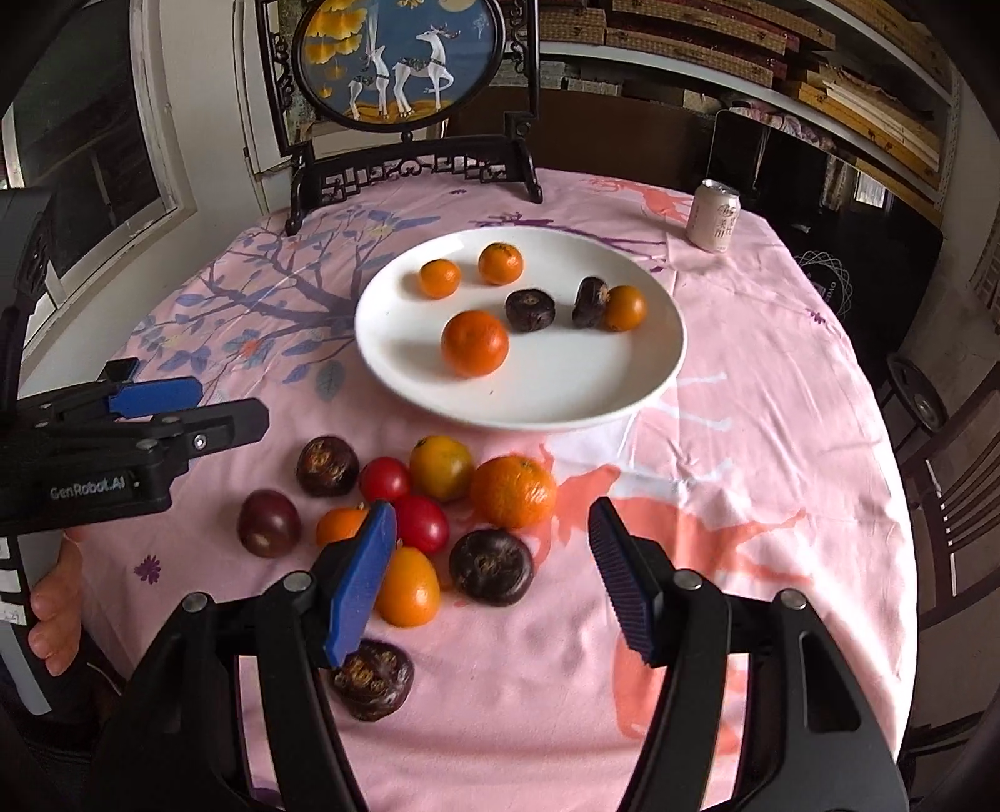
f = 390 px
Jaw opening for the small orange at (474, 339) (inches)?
1.8 inches.
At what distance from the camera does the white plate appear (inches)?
10.5 inches.
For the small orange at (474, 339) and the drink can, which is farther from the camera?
The drink can.
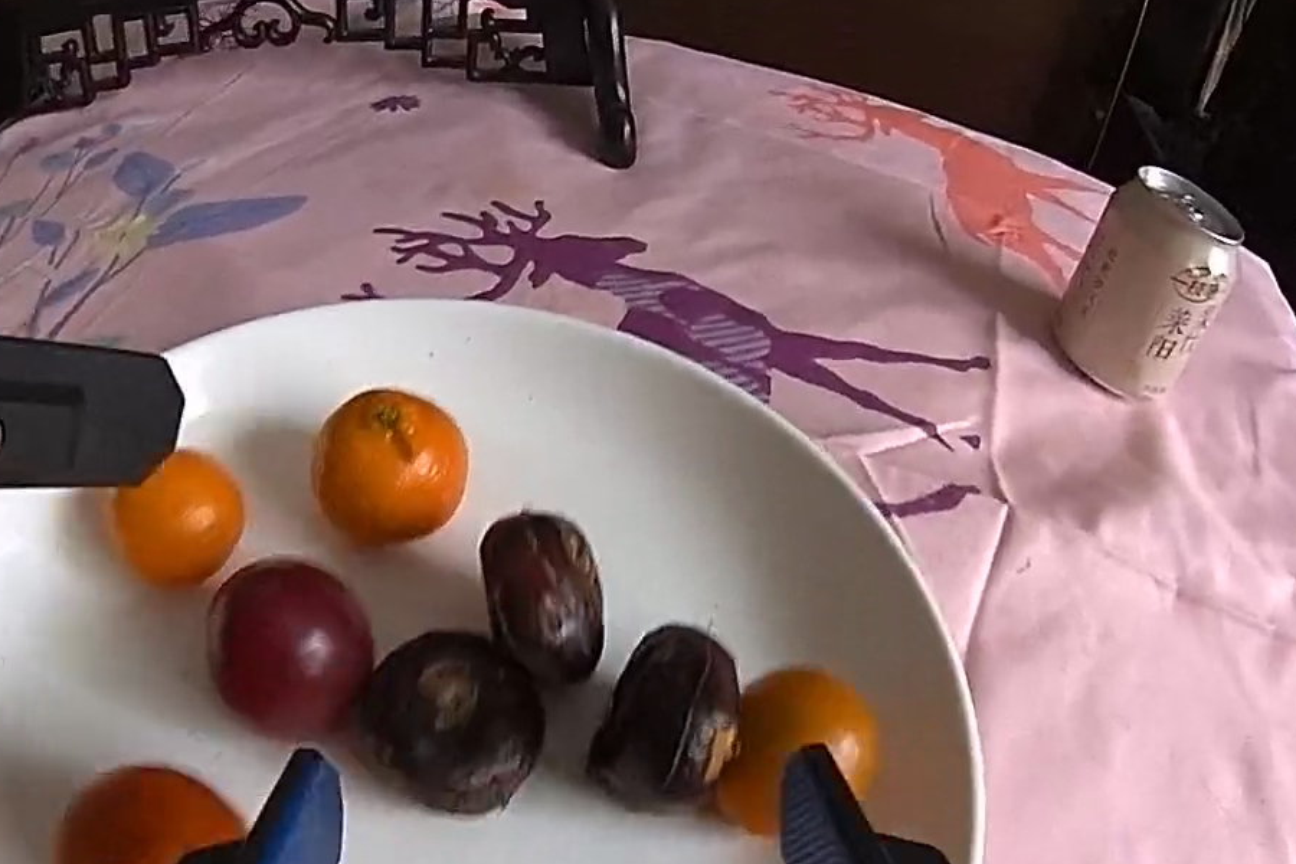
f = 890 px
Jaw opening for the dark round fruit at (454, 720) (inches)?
1.6 inches.
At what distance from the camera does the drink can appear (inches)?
11.3 inches.
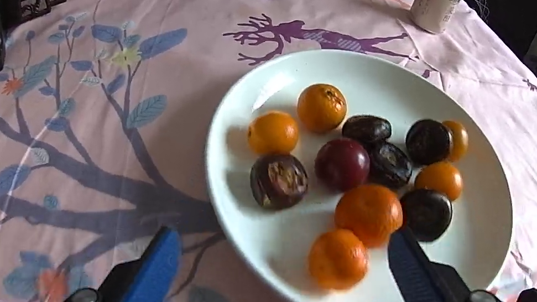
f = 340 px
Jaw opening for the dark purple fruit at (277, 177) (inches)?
1.5 inches.
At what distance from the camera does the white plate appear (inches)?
8.5 inches.
